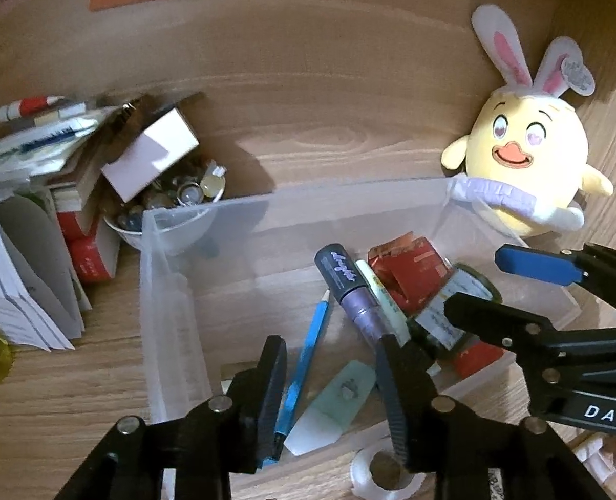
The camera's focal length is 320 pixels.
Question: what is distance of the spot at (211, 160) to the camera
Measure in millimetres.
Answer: about 262mm

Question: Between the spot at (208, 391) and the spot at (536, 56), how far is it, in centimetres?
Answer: about 50.0cm

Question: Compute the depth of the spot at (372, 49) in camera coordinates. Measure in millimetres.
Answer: about 263mm

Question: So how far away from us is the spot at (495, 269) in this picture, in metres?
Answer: about 0.232m

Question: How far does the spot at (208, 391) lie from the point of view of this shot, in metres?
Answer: about 0.174m

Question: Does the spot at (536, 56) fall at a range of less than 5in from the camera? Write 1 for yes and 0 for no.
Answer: 0

